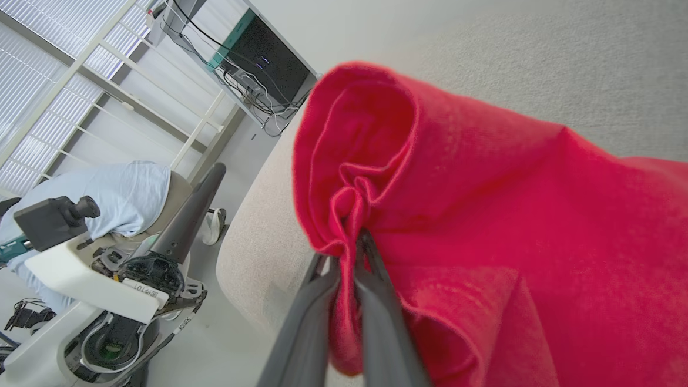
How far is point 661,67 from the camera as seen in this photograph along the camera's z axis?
7.17 inches

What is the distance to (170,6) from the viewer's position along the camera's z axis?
1.12 m

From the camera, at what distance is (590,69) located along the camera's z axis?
0.22 meters

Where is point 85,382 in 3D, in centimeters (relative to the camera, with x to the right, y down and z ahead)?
(-17.5, 12.9, 18.8)

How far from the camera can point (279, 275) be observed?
337 mm

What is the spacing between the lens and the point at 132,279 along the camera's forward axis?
181 millimetres

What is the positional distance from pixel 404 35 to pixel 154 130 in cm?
216.6

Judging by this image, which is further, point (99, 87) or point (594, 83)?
point (99, 87)

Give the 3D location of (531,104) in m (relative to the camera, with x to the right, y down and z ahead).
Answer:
(0.154, -0.073, 0.234)

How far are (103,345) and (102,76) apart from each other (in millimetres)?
2459

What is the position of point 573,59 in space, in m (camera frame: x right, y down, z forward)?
(0.192, -0.113, 0.234)

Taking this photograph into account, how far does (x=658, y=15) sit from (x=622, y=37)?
31 millimetres

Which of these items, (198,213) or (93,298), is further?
(198,213)

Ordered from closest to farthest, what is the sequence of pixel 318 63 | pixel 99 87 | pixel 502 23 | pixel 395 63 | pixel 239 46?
1. pixel 502 23
2. pixel 395 63
3. pixel 318 63
4. pixel 239 46
5. pixel 99 87

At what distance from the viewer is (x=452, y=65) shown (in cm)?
34.9

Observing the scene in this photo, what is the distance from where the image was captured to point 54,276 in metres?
0.16

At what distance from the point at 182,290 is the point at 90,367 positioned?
0.07 m

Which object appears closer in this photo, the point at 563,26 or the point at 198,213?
the point at 198,213

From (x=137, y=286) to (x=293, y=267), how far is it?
0.16 m

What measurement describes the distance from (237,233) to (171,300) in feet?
0.98

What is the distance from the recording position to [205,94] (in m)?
2.23

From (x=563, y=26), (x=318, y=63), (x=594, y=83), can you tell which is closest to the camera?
(x=594, y=83)

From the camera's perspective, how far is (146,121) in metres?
2.14
